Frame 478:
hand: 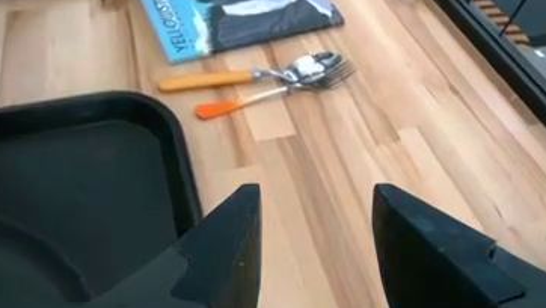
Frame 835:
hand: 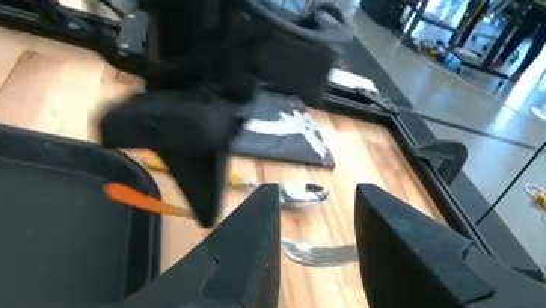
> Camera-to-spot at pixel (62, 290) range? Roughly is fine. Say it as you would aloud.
fourteen inches
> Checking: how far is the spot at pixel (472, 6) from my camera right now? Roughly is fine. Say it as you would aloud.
one hundred seventy-eight inches
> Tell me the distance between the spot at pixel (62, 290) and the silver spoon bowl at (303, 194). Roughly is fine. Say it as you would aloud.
eleven inches
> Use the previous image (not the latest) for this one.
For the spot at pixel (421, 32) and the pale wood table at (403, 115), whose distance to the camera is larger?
the spot at pixel (421, 32)
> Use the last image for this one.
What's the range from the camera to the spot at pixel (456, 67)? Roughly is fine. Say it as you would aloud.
one hundred eighty-six inches
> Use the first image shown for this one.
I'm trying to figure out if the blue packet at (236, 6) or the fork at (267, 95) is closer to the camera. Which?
the fork
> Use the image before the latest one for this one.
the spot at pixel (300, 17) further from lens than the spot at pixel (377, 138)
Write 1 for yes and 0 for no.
1
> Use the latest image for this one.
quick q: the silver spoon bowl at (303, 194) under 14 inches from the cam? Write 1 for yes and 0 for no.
0
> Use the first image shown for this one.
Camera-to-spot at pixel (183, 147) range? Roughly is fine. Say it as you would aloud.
seventeen inches
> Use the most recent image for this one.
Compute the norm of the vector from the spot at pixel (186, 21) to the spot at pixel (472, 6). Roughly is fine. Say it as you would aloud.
one hundred ninety-two inches
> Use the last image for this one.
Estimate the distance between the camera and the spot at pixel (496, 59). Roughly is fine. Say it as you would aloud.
one hundred eighty-seven inches
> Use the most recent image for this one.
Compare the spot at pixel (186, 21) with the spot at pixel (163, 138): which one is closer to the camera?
the spot at pixel (163, 138)
